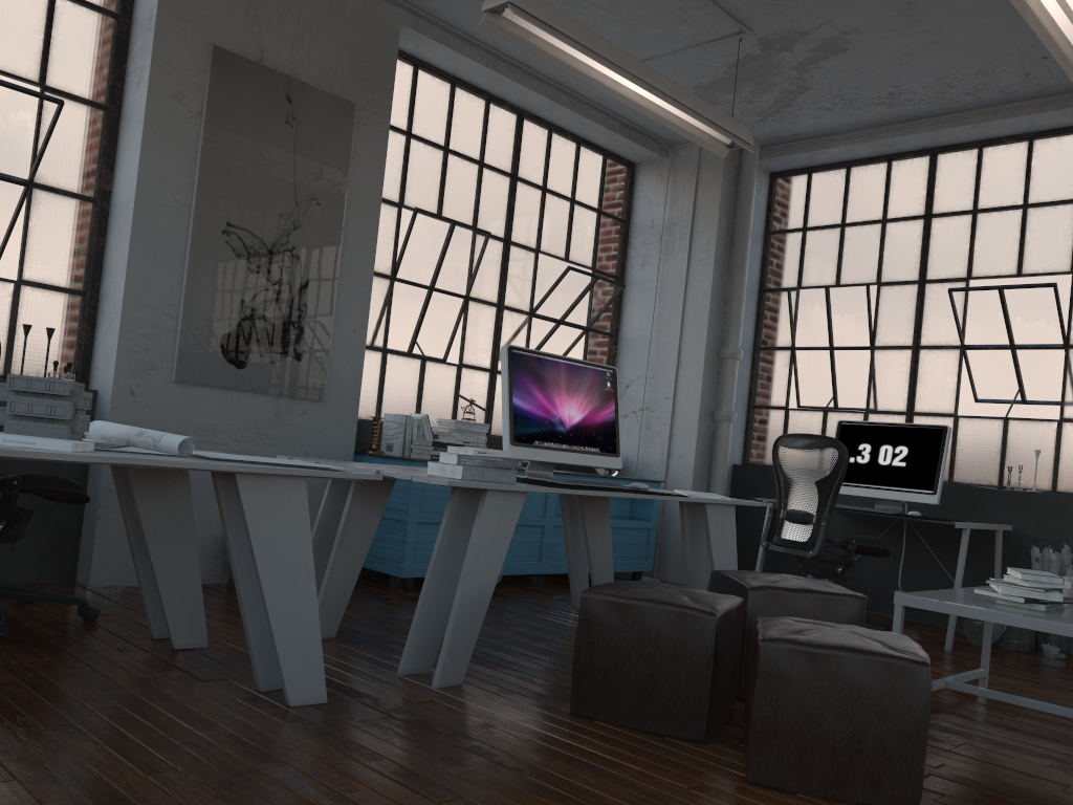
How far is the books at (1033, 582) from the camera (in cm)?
338.0
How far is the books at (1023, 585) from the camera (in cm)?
340.0
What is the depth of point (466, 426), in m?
5.760
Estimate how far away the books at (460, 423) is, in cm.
575.7
